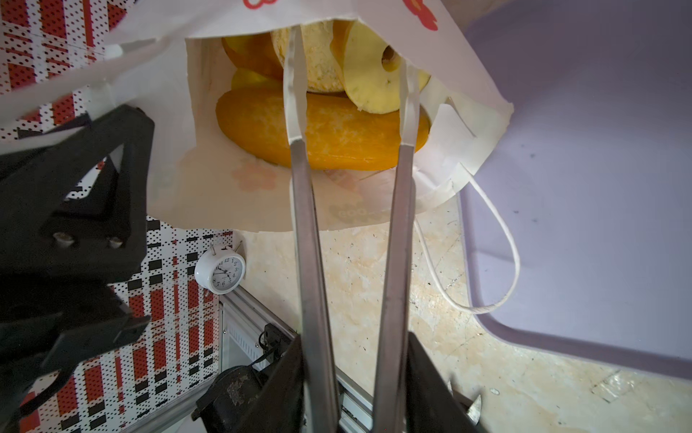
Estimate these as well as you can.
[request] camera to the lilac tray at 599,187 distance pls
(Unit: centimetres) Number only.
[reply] 18
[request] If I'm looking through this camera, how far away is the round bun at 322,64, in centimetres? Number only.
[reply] 19
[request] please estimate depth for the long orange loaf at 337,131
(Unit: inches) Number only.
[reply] 9
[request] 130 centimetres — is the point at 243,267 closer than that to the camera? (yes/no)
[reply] Yes.
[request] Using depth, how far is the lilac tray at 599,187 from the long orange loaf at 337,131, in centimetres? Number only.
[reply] 21
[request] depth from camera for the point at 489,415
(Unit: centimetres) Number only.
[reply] 24
